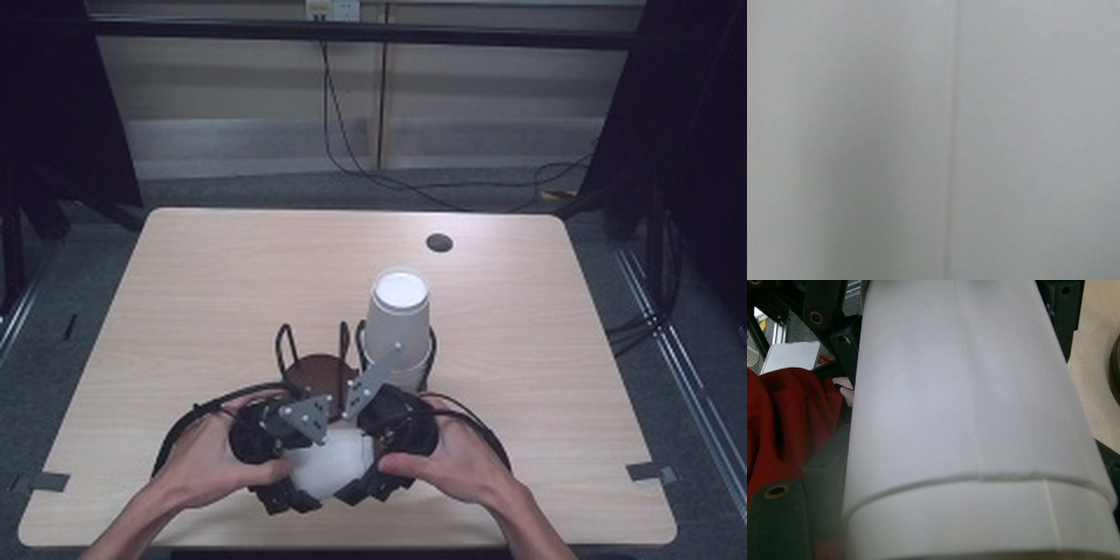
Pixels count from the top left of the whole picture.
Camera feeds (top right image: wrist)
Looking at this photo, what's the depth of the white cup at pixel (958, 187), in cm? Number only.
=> 4.9
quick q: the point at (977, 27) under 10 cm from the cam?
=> yes
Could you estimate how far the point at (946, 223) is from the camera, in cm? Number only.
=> 4.8
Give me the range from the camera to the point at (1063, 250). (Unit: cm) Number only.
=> 4.9
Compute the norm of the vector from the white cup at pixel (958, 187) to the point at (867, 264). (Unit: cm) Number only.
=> 1.1
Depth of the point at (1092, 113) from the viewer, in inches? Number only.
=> 2.0
